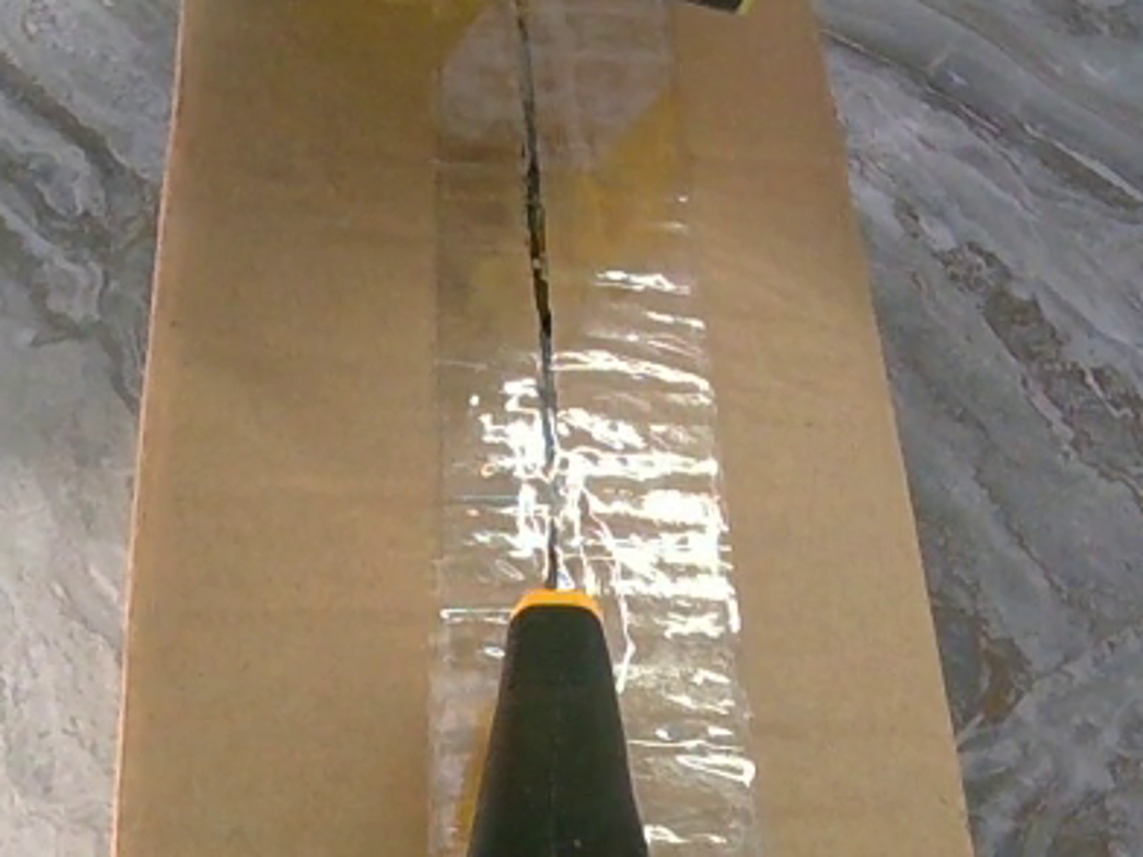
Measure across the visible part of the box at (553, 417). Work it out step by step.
Physical size ≈ 13.1 cm
Opposite edges: (145, 427), (891, 409)
Size in the image = √((891 - 145)² + (427 - 409)²) = 746 px
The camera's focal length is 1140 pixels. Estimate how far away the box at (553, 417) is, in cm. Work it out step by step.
Distance from the camera = focal length · physical size / size in the image = 1140 · 13.1 / 746 = 20.0 cm
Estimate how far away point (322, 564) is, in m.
0.182
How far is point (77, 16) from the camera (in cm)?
42.0
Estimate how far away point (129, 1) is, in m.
0.427
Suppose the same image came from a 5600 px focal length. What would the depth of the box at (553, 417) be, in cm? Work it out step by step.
Distance from the camera = focal length · physical size / size in the image = 5600 · 13.1 / 746 = 98.3 cm
